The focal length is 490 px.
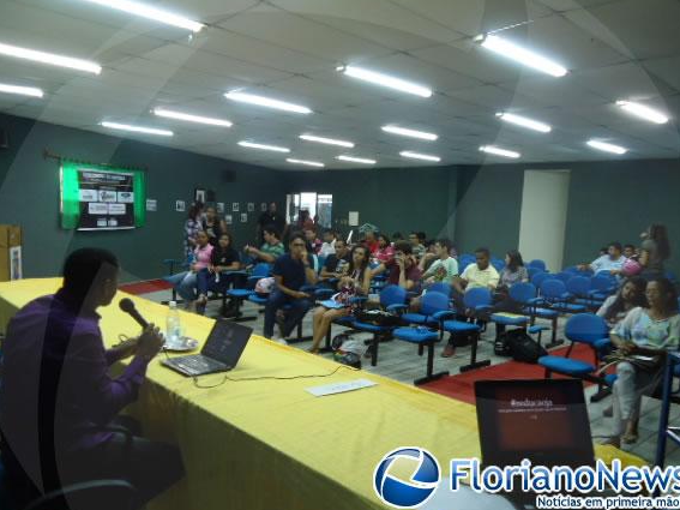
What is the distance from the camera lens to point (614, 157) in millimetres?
10410

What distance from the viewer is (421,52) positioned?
4297mm

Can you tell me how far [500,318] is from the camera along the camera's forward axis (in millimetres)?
5578

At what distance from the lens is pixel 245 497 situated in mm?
1702

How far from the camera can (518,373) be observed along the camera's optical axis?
5135mm

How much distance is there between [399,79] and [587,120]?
3136 mm

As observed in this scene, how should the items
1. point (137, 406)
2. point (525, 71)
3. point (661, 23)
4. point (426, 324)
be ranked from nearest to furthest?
point (137, 406) < point (661, 23) < point (525, 71) < point (426, 324)

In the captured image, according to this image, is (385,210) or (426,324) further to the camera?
(385,210)

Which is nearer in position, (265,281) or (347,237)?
(265,281)

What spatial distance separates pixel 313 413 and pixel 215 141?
30.3 ft

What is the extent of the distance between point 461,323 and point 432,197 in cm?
864

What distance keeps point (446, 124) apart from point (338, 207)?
8.35 metres

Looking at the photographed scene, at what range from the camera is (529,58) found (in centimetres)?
431

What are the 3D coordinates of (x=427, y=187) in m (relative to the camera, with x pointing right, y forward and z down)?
(2.40, 13.58, -1.84)

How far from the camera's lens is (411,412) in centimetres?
191

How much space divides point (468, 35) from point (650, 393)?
9.73 ft

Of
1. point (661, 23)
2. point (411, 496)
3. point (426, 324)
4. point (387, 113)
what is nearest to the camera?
point (411, 496)

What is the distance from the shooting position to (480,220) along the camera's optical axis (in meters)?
12.8

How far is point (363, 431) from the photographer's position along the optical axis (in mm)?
1737

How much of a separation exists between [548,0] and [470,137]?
5430 millimetres

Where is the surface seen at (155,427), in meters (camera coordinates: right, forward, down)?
(-0.82, 2.19, 0.77)

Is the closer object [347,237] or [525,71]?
[525,71]

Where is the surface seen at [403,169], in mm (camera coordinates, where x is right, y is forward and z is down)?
(1809, 14117, -2423)
